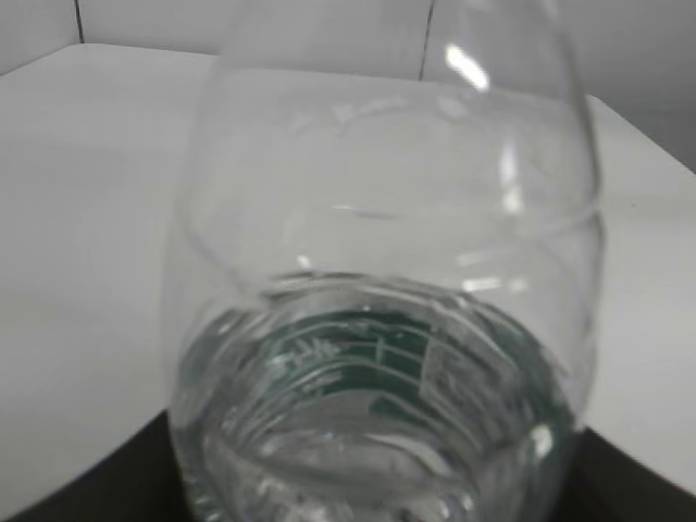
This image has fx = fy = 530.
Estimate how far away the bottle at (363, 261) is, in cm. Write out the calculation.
True size: about 24.2 cm
Edge pixels: (172, 261), (600, 261)
Apparent size = 600 - 172 = 428 px
Depth = focal length * true size / apparent size = 530 * 24.2 / 428 = 30.0 cm
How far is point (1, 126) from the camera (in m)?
0.414
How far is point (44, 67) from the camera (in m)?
0.558
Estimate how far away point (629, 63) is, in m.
0.620
